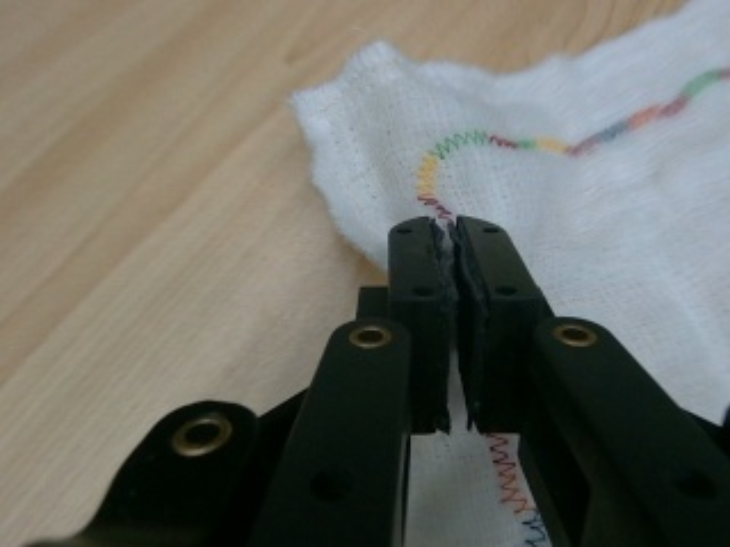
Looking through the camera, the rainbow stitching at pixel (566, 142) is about 6 inches away.
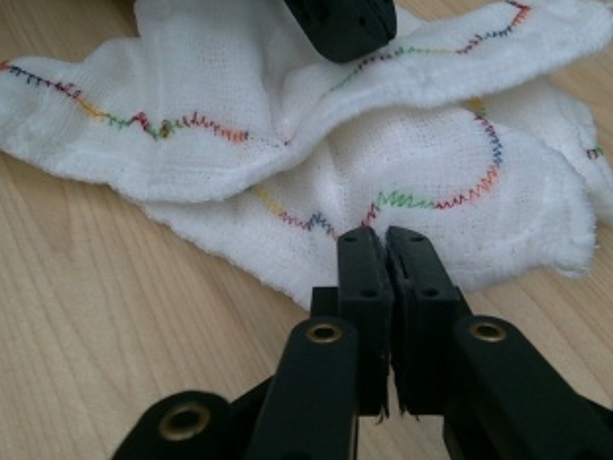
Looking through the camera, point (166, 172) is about 5 inches away.
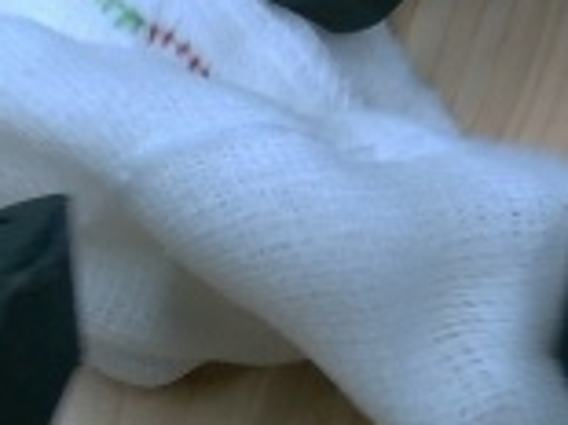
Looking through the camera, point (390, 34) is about 7 inches away.
